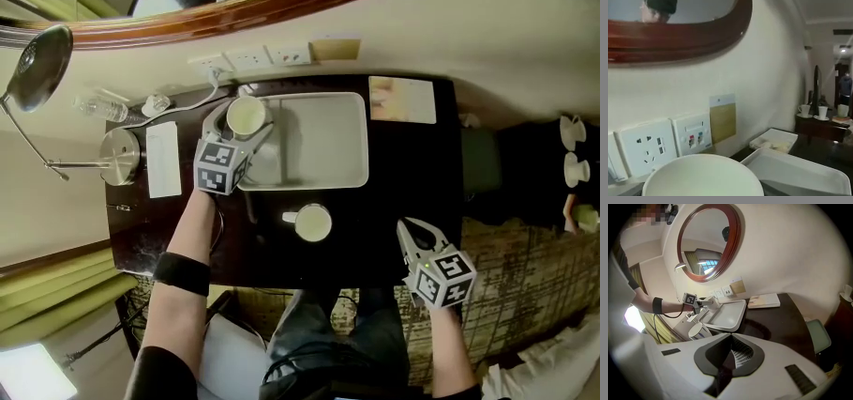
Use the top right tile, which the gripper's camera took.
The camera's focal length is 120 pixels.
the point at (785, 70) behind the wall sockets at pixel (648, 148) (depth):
62.6 cm
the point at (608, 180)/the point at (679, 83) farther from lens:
the point at (679, 83)
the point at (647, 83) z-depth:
16.2 cm
